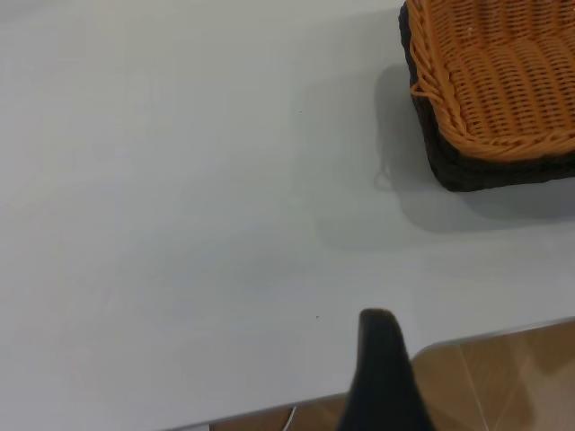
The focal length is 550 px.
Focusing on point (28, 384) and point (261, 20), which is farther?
point (261, 20)

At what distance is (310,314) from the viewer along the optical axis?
1.592ft

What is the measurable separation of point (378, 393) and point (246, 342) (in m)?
0.396

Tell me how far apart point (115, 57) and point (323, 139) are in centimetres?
25.6

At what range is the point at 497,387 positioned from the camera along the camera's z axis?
1.113 metres

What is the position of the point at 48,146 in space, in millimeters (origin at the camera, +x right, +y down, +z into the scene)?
(-251, -77, 569)

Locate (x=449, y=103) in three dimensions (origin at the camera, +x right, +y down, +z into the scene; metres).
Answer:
(0.119, -0.091, 0.423)

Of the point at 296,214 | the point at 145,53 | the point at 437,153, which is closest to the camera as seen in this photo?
the point at 437,153

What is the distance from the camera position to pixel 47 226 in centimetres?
52.9

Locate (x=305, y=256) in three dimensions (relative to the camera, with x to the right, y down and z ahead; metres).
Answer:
(0.011, 0.032, 0.509)

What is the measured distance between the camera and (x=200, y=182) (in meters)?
0.547

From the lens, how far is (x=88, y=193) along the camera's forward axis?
54.4cm

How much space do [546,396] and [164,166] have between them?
929 millimetres

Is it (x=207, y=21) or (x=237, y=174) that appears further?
(x=207, y=21)

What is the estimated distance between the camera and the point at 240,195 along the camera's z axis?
540 mm

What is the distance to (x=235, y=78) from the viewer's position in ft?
1.980

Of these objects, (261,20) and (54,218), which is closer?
(54,218)

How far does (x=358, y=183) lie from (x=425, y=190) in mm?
65

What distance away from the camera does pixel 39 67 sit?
61.6 cm

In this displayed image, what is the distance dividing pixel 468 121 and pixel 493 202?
0.292 ft

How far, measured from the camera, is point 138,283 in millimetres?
501

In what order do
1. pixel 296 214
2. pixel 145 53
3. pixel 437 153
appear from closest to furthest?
pixel 437 153 < pixel 296 214 < pixel 145 53

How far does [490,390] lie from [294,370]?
2.577 ft
